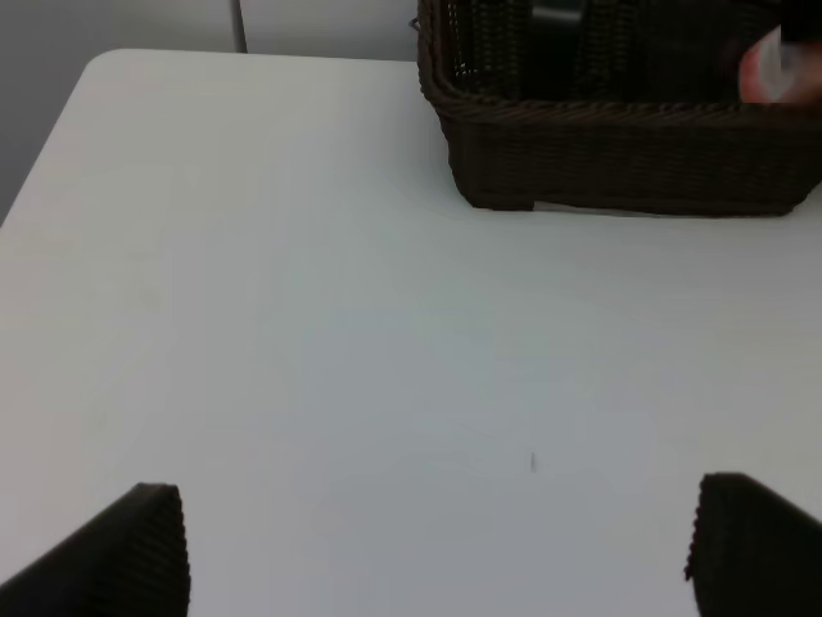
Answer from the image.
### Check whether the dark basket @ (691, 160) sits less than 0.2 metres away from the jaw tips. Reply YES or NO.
NO.

